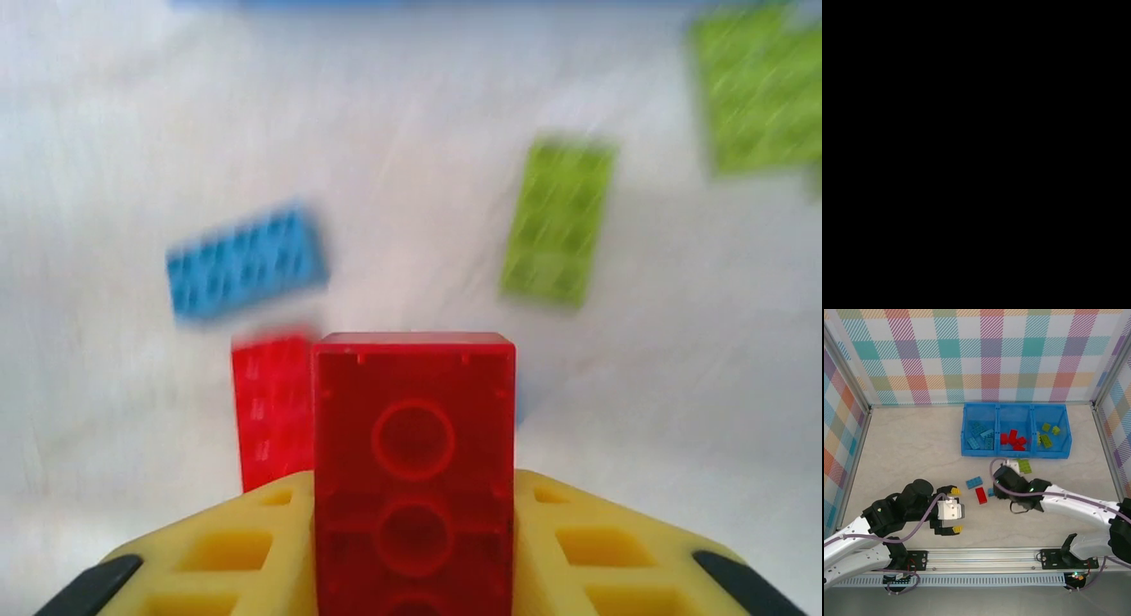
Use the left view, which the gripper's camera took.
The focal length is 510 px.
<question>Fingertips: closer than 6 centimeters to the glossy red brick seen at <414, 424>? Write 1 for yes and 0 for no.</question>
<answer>1</answer>
